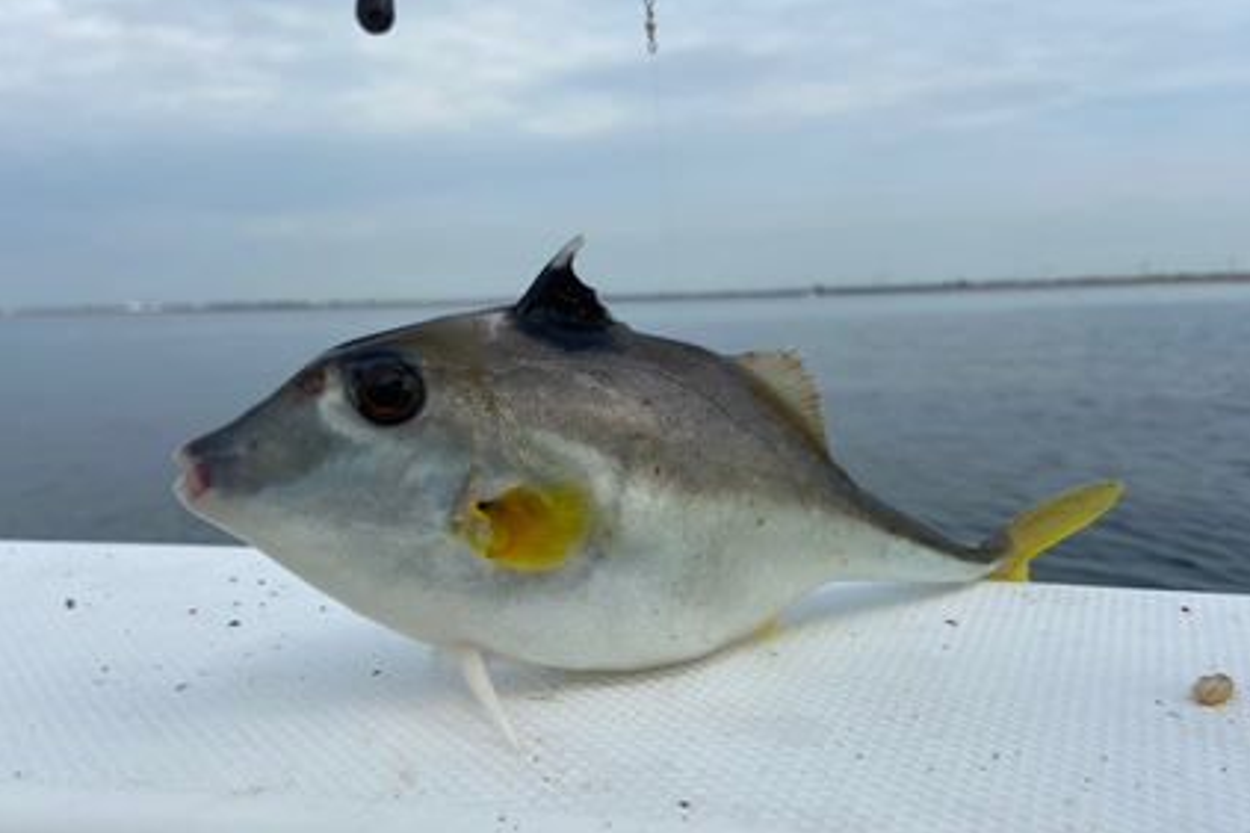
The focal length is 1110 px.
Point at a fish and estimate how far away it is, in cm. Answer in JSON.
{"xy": [565, 485], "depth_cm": 19.2}
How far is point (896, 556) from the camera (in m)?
0.237
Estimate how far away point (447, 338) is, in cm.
19.2
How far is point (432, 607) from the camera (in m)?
0.192
